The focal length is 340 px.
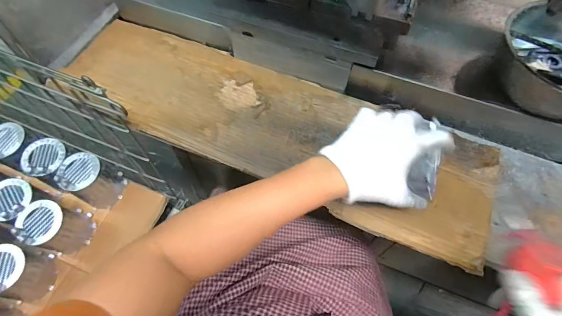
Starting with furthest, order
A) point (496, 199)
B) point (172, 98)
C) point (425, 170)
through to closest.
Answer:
point (172, 98), point (496, 199), point (425, 170)

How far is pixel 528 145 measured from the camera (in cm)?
54.9

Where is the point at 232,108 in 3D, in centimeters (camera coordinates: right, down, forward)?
(-8.1, -8.4, 56.3)

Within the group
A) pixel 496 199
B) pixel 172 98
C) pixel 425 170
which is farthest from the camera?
pixel 172 98

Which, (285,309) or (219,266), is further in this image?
(285,309)

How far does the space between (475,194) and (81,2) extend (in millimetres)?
789

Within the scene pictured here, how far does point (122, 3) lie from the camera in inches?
25.73

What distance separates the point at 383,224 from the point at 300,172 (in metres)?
0.17

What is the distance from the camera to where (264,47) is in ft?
1.88

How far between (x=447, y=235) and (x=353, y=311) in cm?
19.4

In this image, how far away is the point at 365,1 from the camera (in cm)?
50.3

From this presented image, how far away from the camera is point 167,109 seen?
0.56 m

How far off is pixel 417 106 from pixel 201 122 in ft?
1.20

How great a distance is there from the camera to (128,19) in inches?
26.98

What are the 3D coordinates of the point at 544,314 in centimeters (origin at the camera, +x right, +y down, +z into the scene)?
(24.5, 14.6, 31.3)

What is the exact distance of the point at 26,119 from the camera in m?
0.77

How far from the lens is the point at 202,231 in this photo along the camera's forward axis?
34.3 centimetres

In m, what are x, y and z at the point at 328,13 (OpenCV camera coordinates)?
(0.074, -0.227, 0.528)

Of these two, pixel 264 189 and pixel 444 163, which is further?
pixel 444 163

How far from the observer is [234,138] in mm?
534

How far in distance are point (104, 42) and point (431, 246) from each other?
0.67 meters

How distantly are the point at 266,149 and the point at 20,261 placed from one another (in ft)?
1.63

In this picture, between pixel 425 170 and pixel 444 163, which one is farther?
pixel 444 163
